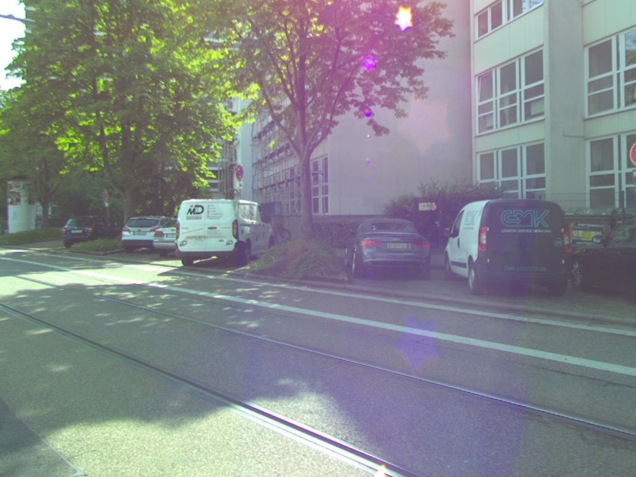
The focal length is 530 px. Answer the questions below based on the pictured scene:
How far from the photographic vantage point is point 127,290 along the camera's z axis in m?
11.6

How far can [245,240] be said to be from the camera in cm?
1590

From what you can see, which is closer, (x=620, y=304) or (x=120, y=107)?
(x=620, y=304)

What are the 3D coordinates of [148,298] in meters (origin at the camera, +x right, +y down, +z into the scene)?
(-3.09, 1.06, 10.15)

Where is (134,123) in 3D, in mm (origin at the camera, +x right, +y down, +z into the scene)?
(-8625, -5297, 25764)

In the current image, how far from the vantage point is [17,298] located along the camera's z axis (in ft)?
34.8

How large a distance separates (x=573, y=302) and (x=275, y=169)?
30.6 metres

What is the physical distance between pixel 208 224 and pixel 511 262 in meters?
9.10

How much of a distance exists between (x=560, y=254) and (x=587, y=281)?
4.53ft

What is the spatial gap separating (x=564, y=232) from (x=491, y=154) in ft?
58.7

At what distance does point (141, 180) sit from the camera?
100 feet

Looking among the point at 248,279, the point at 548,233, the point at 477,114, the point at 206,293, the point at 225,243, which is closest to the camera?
the point at 548,233

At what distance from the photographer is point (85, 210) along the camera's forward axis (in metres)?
43.7

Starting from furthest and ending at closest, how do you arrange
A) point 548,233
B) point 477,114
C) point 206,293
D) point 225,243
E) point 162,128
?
1. point 162,128
2. point 477,114
3. point 225,243
4. point 206,293
5. point 548,233

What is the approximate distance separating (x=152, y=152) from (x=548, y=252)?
25556mm

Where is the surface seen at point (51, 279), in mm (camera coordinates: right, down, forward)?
(-6632, 978, 14046)

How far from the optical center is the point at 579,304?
27.3ft

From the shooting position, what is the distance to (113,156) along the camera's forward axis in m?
25.5

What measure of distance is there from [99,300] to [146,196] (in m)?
24.0

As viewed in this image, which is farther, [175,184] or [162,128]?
[175,184]

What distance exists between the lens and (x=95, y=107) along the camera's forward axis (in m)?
26.3

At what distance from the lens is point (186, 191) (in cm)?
3438
